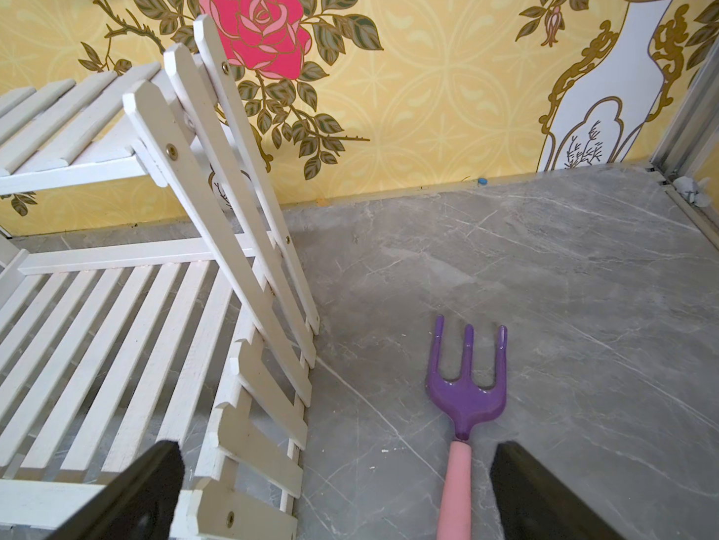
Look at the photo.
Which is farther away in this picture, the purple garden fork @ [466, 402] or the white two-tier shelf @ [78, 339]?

The purple garden fork

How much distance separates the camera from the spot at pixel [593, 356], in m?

0.348 m

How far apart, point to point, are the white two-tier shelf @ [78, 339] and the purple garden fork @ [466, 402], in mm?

341 mm

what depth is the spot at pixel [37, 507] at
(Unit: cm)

17.4 cm

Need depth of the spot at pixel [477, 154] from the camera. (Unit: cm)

52.9 cm

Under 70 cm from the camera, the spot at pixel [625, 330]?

Yes

